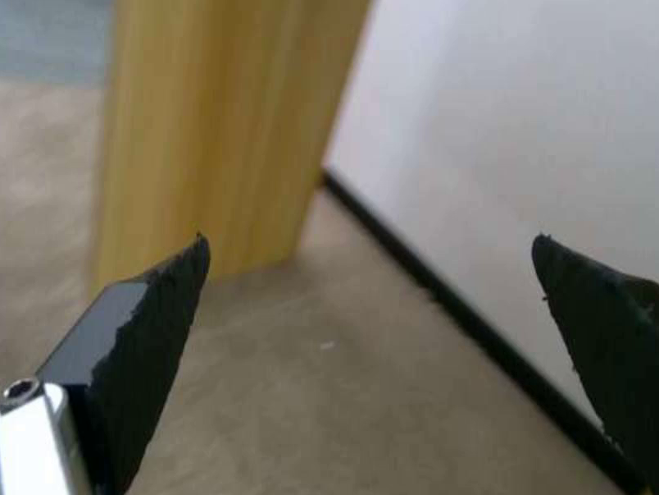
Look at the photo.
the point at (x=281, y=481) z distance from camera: 45 centimeters
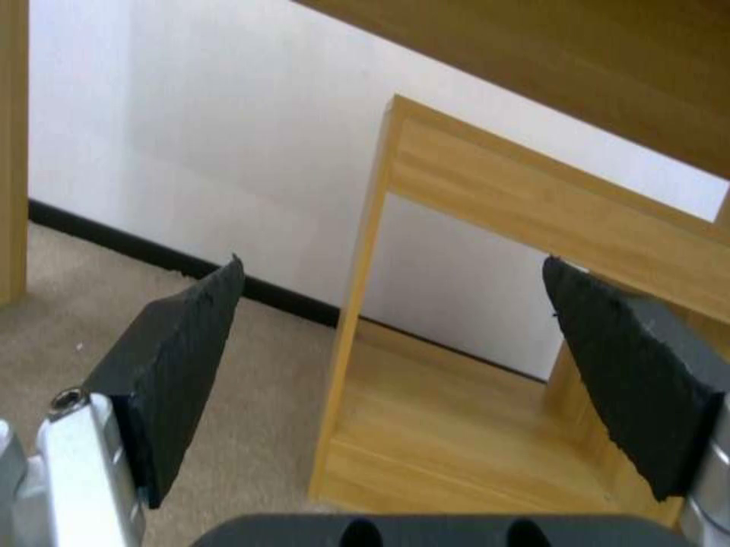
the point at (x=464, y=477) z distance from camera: 59 centimeters
